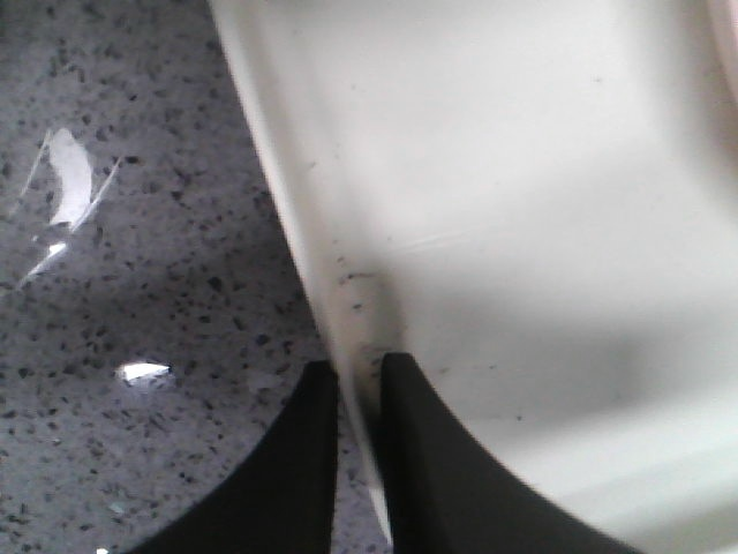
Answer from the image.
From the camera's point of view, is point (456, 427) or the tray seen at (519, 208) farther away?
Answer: the tray seen at (519, 208)
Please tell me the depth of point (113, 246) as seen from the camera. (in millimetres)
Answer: roughly 132mm
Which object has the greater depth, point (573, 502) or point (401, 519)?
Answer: point (573, 502)
